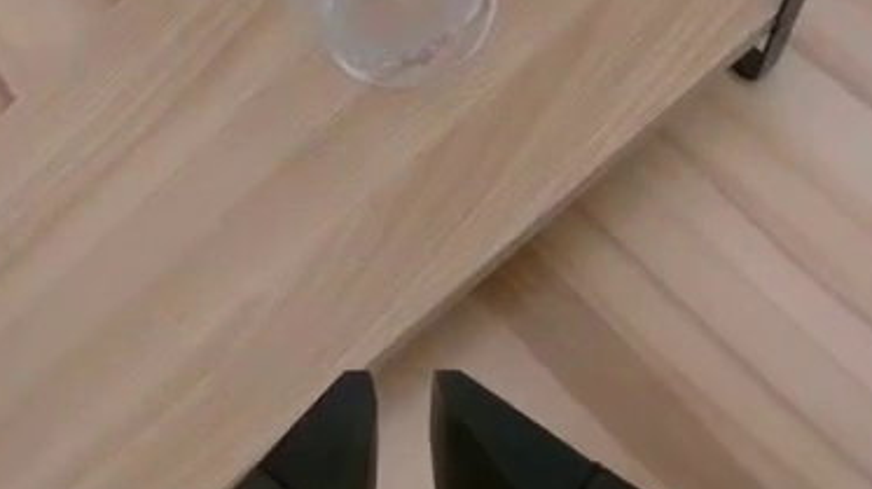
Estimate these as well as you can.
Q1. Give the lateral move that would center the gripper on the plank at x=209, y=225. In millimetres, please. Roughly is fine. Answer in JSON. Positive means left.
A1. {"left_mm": 63}

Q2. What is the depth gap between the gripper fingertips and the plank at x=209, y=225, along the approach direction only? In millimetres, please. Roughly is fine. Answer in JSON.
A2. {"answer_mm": 182}

